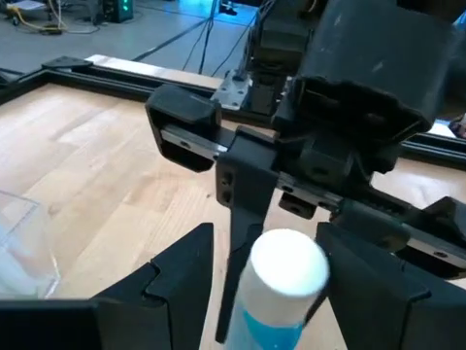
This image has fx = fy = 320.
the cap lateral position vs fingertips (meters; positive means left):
-0.005
